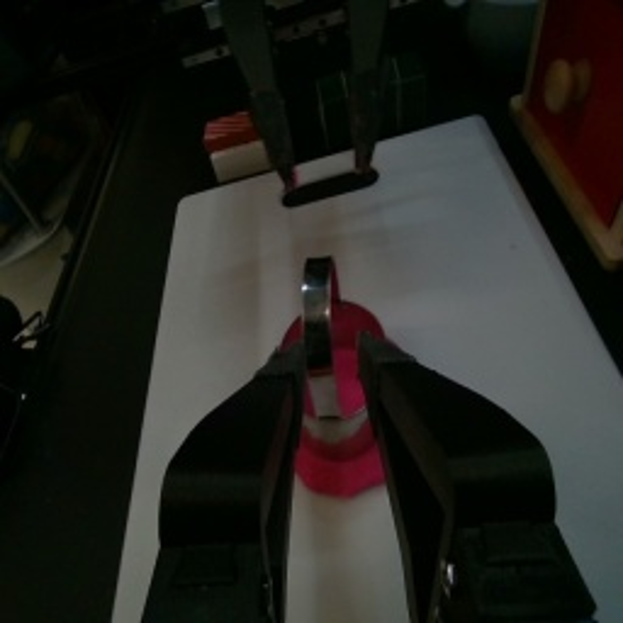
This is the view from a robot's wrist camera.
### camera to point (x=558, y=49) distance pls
Approximately 249 mm

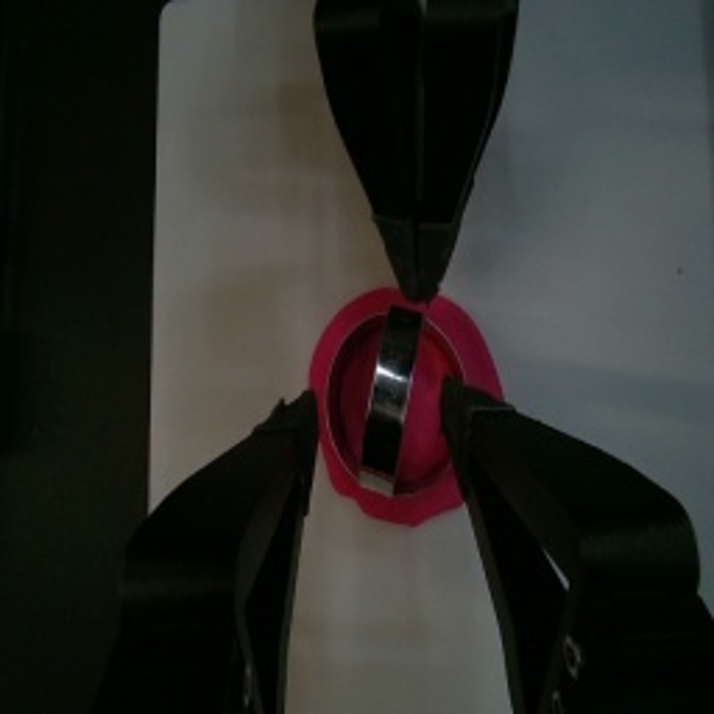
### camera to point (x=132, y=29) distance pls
Approximately 231 mm

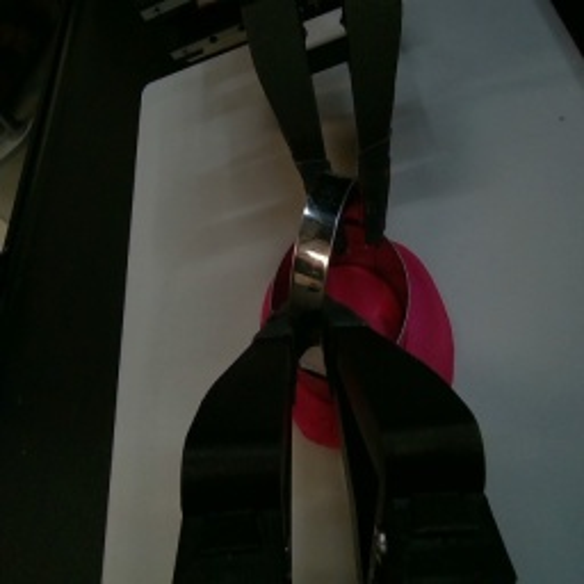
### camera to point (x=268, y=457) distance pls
Approximately 71 mm

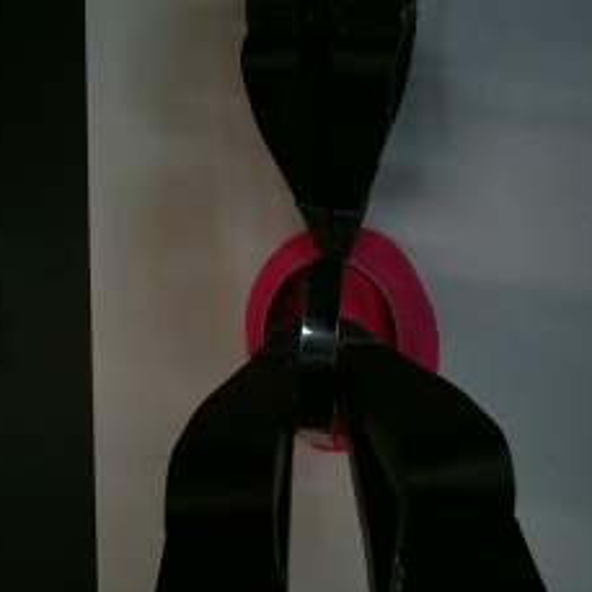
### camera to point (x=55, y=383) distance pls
Approximately 217 mm

